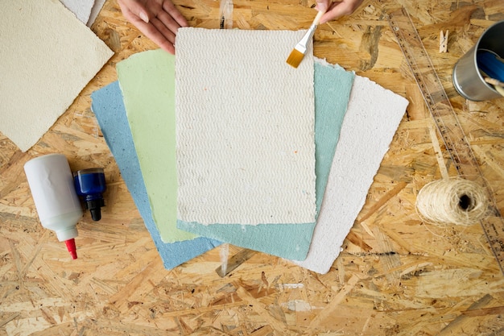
Operator: Give the depth of the white textured handmade paper at column 354, row 168 relative to the camera. Give it in centimetres. Leave out the unit.
Robot: 66.6
Operator: Work out how far the blue handmade paper at column 133, row 173 is from the camera's viewpoint. Give it in centimetres. Leave out the unit.
Robot: 67.2
Operator: How far is the teal handmade paper at column 324, row 153 from where the picture was taken (centimetres)? Leave out the unit.
Robot: 66.4
Operator: How far do you reckon the teal handmade paper at column 324, row 153 is from the white glue bottle at column 55, row 197 (centimetres)? Leave out the unit.
Robot: 39.7
Operator: Distance, the white textured handmade paper at column 354, row 168 to the green handmade paper at column 154, row 133 (centimetres)? Leave out the unit.
Robot: 30.8
Operator: Estimate depth: the cream handmade paper at column 243, row 127. Give it in centimetres. Leave out the unit.
Robot: 66.0
